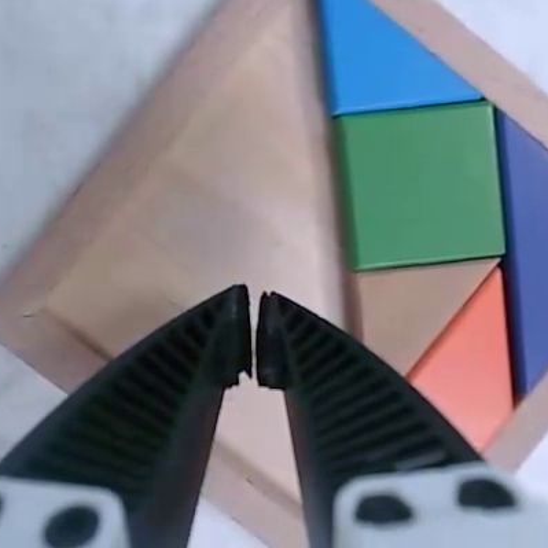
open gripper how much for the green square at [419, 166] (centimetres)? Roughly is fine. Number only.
4
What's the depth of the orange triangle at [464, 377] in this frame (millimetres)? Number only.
142
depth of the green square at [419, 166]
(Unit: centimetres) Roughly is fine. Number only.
14
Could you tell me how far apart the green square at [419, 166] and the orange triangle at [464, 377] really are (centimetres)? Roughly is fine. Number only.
5
